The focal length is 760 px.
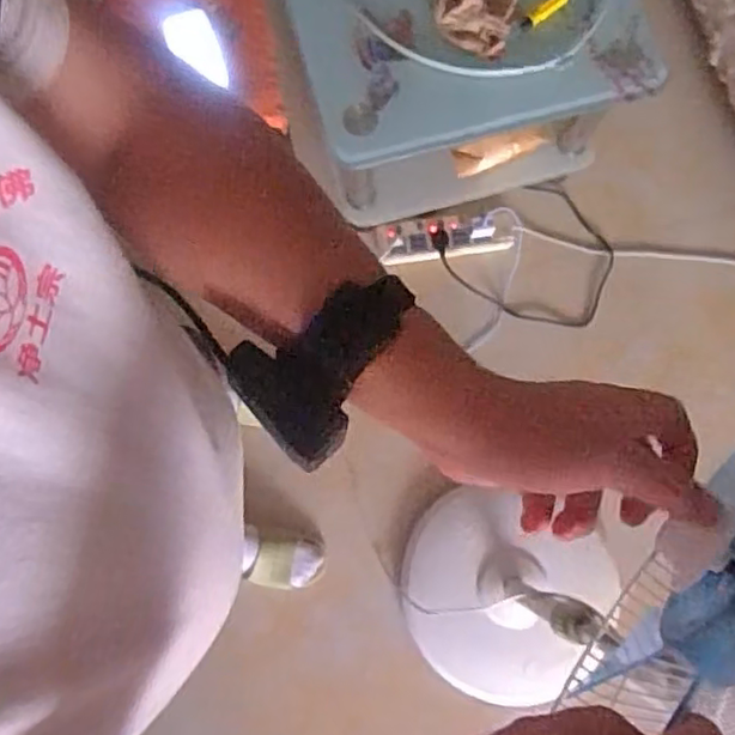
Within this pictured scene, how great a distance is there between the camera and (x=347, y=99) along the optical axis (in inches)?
45.05

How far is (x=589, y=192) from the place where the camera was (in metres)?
1.651

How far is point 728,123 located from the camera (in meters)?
1.539

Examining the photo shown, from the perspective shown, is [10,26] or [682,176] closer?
[10,26]

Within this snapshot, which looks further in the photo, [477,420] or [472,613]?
[472,613]

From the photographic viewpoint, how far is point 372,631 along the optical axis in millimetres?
1452

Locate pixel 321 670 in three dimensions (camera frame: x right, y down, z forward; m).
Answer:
(-0.088, 0.569, 1.462)

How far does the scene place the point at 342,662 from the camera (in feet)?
4.777

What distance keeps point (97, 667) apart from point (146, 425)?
10.0 centimetres

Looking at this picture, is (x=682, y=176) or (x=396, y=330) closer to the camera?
(x=396, y=330)

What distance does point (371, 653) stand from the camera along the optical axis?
145.0 centimetres

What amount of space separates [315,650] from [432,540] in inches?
12.02

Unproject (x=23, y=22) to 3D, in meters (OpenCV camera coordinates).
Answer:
(-0.122, -0.122, 0.262)

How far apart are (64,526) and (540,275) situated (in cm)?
137.4

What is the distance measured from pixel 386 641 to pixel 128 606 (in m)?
1.193

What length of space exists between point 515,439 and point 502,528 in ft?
3.614

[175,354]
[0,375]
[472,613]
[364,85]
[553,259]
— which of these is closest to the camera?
[0,375]

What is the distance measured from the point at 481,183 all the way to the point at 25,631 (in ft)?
4.170

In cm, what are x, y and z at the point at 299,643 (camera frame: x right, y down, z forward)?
(-13.0, 52.2, 147.3)

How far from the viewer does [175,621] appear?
1.203 feet

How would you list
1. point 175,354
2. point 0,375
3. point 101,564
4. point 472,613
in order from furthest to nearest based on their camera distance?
1. point 472,613
2. point 175,354
3. point 101,564
4. point 0,375

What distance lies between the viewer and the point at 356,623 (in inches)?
57.52

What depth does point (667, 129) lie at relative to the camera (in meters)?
1.587
